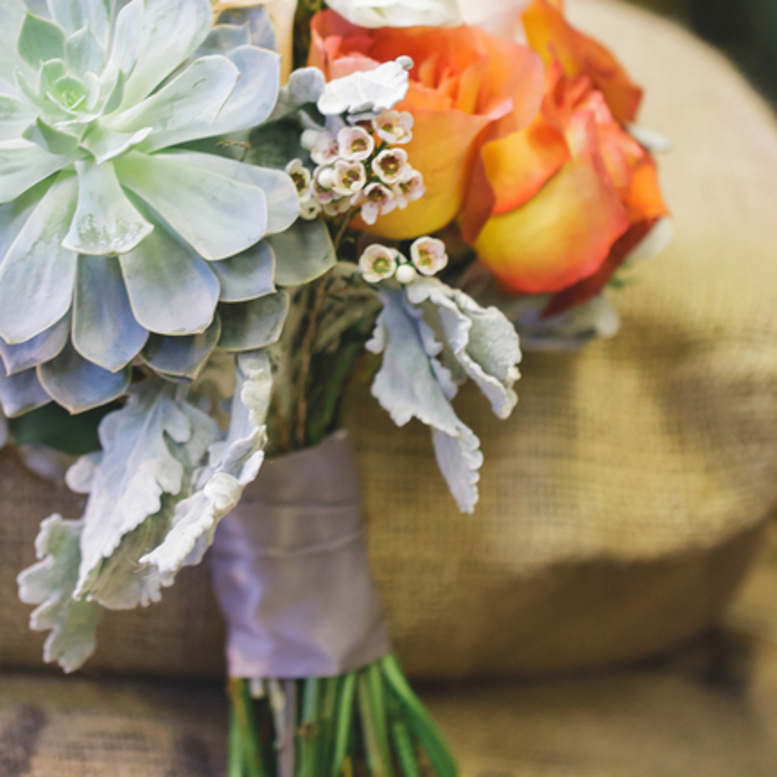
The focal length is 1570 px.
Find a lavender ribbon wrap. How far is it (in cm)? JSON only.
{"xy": [298, 571], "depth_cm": 51.5}
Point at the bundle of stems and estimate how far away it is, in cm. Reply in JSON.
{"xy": [329, 759], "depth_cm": 52.2}
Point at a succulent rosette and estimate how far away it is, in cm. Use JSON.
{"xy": [92, 189], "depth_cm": 41.3}
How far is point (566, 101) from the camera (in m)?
0.480
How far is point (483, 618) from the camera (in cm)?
61.3
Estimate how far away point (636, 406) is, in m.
0.620
